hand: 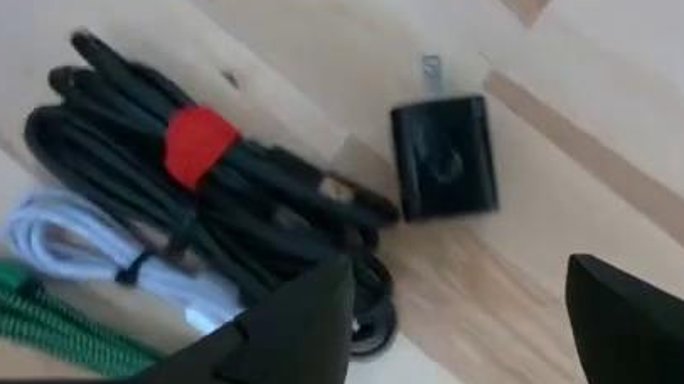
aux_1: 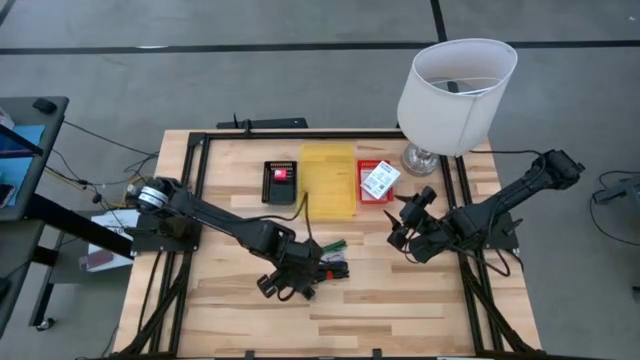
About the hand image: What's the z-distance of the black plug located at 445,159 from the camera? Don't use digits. seven inches
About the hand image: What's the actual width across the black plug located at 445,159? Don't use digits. one inch
